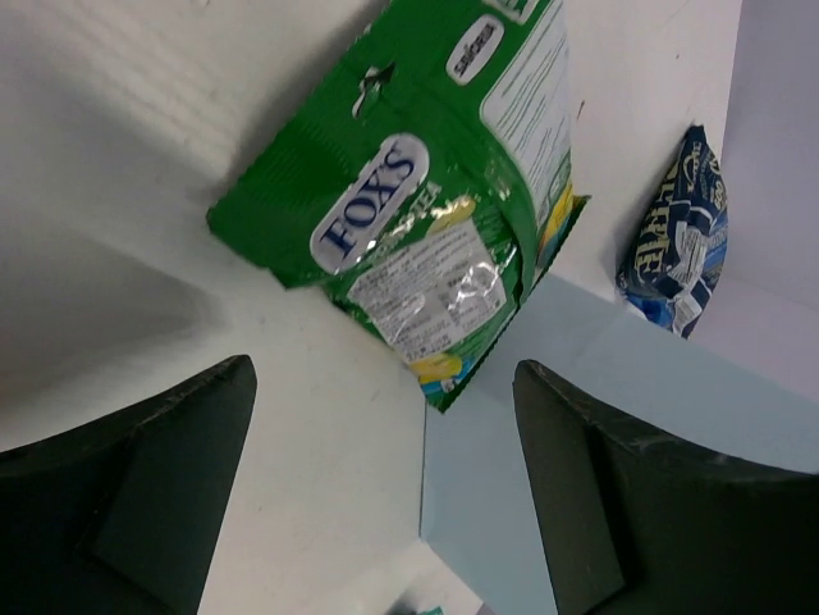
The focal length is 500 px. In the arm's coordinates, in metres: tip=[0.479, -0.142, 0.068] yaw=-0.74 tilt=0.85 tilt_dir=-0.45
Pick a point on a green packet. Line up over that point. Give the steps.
Green packet: at (411, 195)
Where the gripper would land: (284, 303)
Error right in the picture ~ 0.026 m
Error up in the picture ~ 0.043 m
Picture right, in the arm's axes = (cos(yaw), sin(yaw)) = (cos(-0.74), sin(-0.74)) = (0.738, -0.674)
Picture up, in the arm's axes = (-sin(yaw), cos(yaw)) = (0.674, 0.738)
Move = error right * picture right + error up * picture up = 0.026 * (0.738, -0.674) + 0.043 * (0.674, 0.738) = (0.048, 0.014) m
Goal = tip + move = (0.479, -0.142) + (0.048, 0.014) = (0.527, -0.128) m
Distance to move = sqrt(0.048**2 + 0.014**2) = 0.050 m
Lined up to begin with (within 0.02 m)? 0.050 >= 0.02, so no
